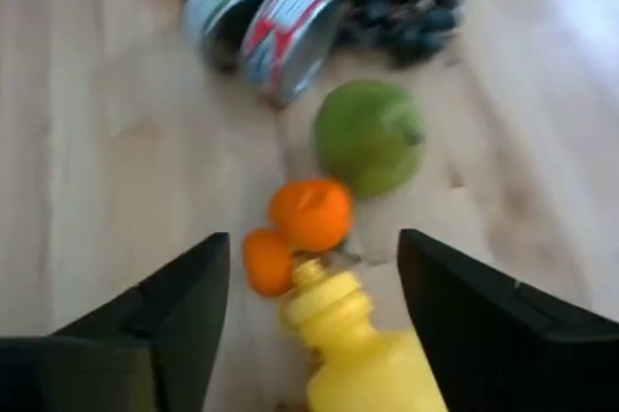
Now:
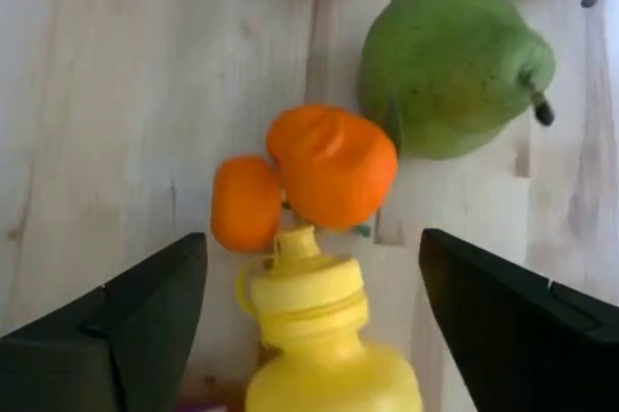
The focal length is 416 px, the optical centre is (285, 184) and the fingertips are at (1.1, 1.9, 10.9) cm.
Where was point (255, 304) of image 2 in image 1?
[291, 321]
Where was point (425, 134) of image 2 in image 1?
[368, 176]
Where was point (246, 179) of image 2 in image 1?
[263, 244]
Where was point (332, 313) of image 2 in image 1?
[343, 305]
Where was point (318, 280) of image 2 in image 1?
[328, 287]
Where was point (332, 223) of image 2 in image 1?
[322, 249]
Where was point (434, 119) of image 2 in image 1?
[369, 164]
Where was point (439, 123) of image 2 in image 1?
[374, 165]
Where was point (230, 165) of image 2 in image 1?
[249, 237]
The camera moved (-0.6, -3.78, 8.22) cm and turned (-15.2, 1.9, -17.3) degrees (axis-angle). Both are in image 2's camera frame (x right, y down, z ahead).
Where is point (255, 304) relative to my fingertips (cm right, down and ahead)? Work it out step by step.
Same point in image 1: (291, 321)
Lens distortion: small
Without the rotation = (291, 321) rotated by (15.2, -1.9, 17.3) degrees = (254, 202)
Shift in y = 202 - 304 = -102 px
Pixels from centre = 202 - 184 = 18 px
Depth = (focal length · move down - pixels from centre · move ahead) / shift = (416 · (-3.78) - 18 · 8.22) / (-102) = (-1572.48 - 147.96) / (-102) = -1720.44 / (-102) = 16.9 cm
Right of the camera = (x - centre x) · depth / focal length = (255 - 285) · 16.9 / 416 = -1.2 cm
Down from the camera = (y - centre y) · depth / focal length = (304 - 184) · 16.9 / 416 = 4.9 cm
Offset = (right, down, depth) - fingertips = (-1.2, 4.9, 16.9) - (1.1, 1.9, 10.9) = (-2.3, 3.0, 6.0) cm
Would the fingertips close on that exact spot? no
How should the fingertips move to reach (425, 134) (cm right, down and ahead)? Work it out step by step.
Same point in image 1: (368, 176)
Lens distortion: small
Without the rotation = (368, 176) rotated by (15.2, -1.9, 17.3) degrees = (372, 89)
Shift in x = 372 - 425 = -53 px
Pixels from centre = 372 - 285 = 87 px
Depth = (focal length · move right - pixels from centre · move ahead) / shift = (416 · (-0.6) - 87 · 8.22) / (-53) = (-249.6 - 715.14) / (-53) = -964.74 / (-53) = 18.2 cm
Right of the camera = (x - centre x) · depth / focal length = (425 - 285) · 18.2 / 416 = 6.1 cm
Down from the camera = (y - centre y) · depth / focal length = (134 - 184) · 18.2 / 416 = -2.2 cm
Offset = (right, down, depth) - fingertips = (6.1, -2.2, 18.2) - (1.1, 1.9, 10.9) = (5.0, -4.1, 7.3) cm
Would the fingertips close on that exact spot? no
